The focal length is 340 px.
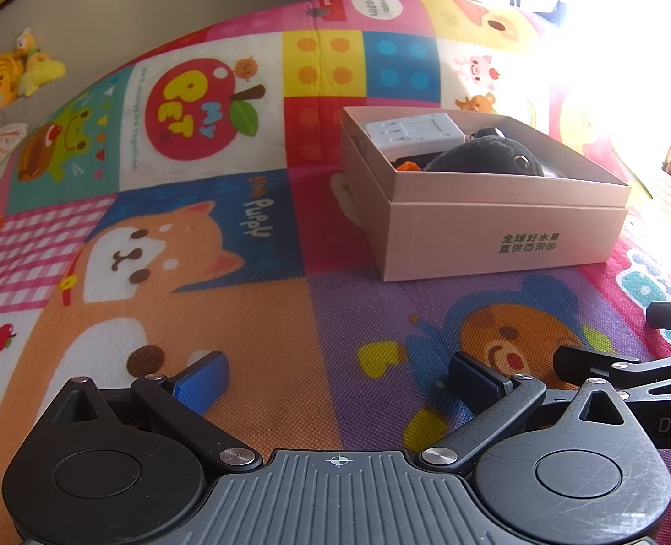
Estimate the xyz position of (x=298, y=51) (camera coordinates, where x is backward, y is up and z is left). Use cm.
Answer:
(-34.9, 26.6, 4.5)

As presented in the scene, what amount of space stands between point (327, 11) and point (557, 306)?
0.436 m

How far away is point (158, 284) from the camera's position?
0.205 meters

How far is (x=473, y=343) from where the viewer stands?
16.6cm

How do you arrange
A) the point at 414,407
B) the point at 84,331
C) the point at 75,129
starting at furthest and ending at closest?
the point at 75,129 > the point at 84,331 > the point at 414,407

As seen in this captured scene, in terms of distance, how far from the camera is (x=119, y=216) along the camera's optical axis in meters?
0.289

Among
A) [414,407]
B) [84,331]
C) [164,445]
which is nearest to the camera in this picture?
[164,445]

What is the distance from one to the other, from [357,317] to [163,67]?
38.9 cm

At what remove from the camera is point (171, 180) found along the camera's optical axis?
0.347 m

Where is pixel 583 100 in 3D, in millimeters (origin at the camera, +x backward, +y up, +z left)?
(-420, 299, -428)

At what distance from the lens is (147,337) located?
0.552ft

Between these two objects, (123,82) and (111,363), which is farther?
(123,82)

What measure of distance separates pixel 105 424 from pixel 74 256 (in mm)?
249

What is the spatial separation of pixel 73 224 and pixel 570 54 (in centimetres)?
76.8

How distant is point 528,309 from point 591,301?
0.059 metres

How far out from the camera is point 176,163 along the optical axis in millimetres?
347

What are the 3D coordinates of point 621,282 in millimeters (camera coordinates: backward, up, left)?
(-200, -8, -225)

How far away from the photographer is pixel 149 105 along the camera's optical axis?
33.0cm

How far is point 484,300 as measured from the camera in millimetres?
191

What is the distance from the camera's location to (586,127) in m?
0.438

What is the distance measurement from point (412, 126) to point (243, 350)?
228 millimetres

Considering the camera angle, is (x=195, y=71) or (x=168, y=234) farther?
(x=195, y=71)

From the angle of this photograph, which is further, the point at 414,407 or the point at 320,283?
the point at 320,283
